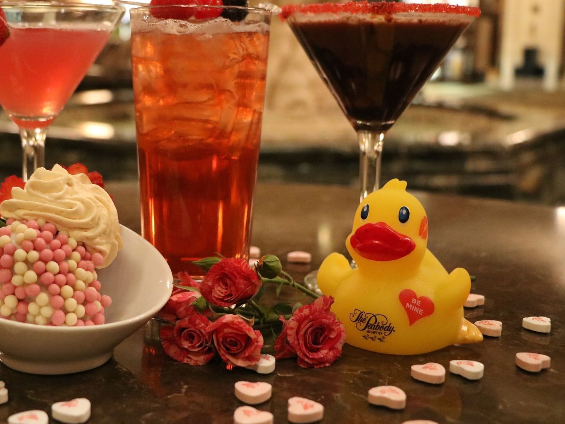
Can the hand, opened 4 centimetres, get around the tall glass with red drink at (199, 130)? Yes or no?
No

